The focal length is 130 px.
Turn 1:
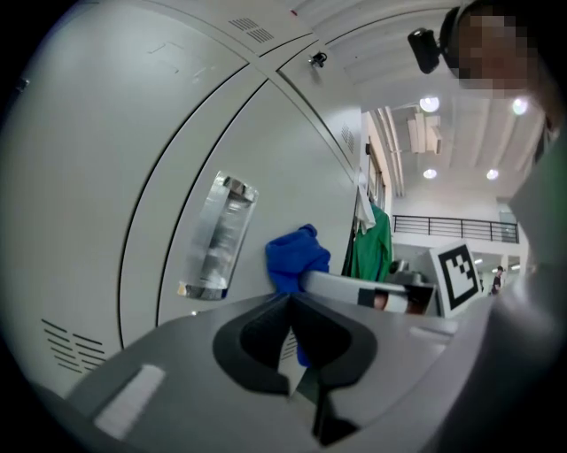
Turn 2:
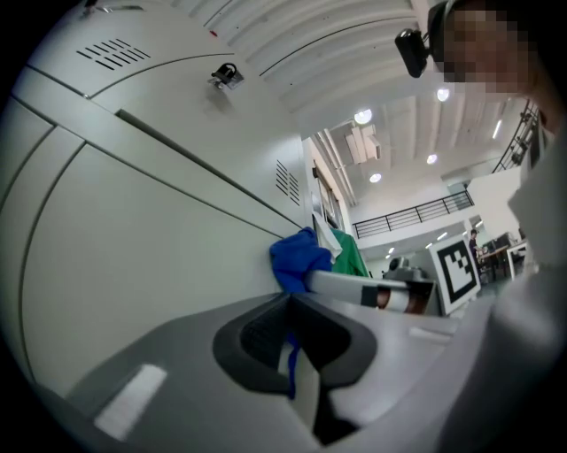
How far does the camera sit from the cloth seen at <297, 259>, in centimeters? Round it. 14 cm.
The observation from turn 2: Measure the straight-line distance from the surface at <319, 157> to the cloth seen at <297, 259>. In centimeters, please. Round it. 442 cm.
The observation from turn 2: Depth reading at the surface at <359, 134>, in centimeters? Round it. 340 cm.
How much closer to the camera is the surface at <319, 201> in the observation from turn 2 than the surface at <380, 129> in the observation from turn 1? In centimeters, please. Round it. 79 cm.
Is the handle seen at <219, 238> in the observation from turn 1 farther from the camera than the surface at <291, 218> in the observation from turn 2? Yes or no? No.
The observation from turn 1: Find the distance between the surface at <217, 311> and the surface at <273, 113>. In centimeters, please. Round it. 20 cm.
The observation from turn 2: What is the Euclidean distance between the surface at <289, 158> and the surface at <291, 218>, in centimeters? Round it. 14 cm.
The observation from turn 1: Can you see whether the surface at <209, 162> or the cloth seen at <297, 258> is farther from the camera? The cloth seen at <297, 258>.
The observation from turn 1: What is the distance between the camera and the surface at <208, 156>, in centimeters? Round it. 9 cm.
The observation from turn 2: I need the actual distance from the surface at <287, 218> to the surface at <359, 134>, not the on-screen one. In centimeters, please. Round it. 489 cm.
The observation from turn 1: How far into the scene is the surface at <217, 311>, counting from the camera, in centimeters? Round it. 7 cm.
